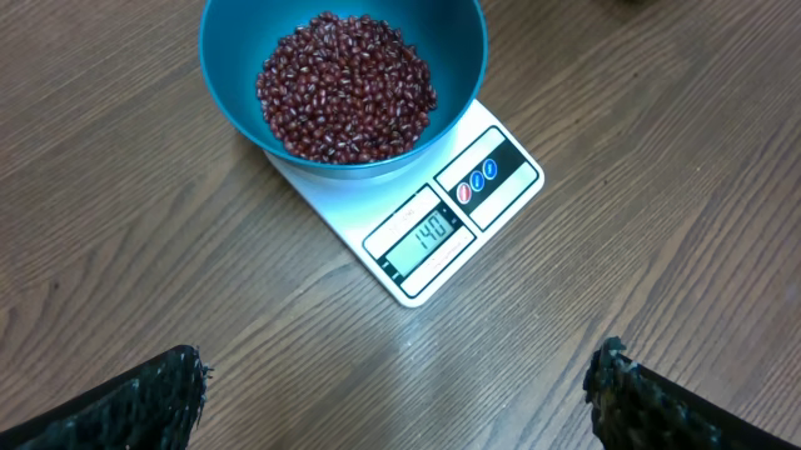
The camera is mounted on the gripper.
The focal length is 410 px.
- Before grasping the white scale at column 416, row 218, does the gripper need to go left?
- no
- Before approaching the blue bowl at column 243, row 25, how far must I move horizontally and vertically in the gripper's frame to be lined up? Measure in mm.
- left by 104 millimetres, up by 74 millimetres
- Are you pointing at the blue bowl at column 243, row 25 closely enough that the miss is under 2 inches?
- no
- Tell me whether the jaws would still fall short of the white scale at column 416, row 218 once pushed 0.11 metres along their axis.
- yes
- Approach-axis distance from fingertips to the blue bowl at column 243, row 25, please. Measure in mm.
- 223 millimetres
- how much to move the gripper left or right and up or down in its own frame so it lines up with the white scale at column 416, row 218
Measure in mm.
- right by 10 millimetres, down by 53 millimetres
